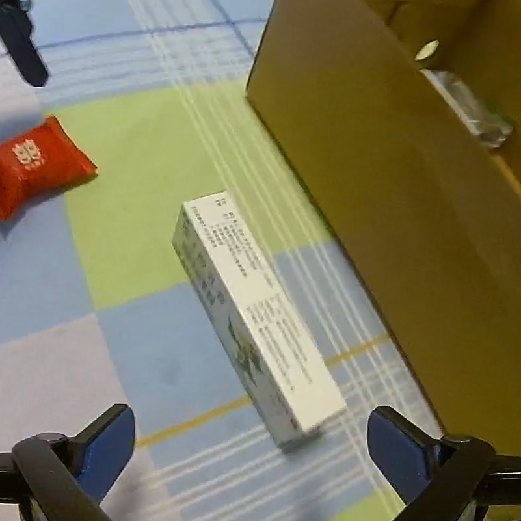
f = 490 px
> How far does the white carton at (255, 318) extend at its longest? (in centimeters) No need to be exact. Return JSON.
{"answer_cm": 12}
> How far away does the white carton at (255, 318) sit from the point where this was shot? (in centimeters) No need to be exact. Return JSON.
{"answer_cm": 21}
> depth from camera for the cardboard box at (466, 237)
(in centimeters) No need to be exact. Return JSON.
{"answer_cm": 20}
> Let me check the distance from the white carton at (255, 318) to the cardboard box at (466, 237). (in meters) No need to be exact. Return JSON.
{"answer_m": 0.10}
